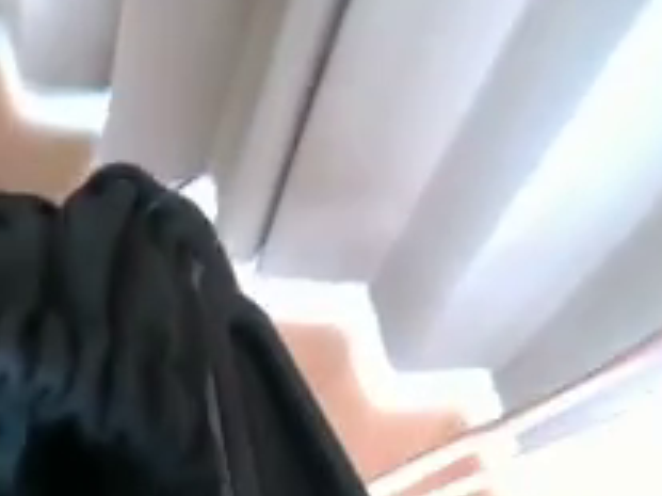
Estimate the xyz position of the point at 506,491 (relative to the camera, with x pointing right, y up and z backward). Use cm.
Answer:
(20.8, -29.7, -132.0)

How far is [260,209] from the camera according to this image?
1.16 m

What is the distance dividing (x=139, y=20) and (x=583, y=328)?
54.6cm

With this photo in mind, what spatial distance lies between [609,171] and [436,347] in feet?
1.27

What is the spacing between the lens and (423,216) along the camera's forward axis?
1.11m

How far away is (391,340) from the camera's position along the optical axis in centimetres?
130.6

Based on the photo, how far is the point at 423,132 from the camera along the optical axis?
101.4 centimetres

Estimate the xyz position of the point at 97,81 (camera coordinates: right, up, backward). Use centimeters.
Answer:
(-28.8, 20.8, -128.3)

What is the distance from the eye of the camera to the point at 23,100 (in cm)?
137.9

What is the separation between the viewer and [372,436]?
4.288ft

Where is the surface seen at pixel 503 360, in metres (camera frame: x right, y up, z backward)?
(0.195, -0.134, -1.290)

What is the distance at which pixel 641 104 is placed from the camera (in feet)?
2.77

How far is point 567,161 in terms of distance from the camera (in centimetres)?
91.1

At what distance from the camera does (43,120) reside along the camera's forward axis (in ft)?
4.59
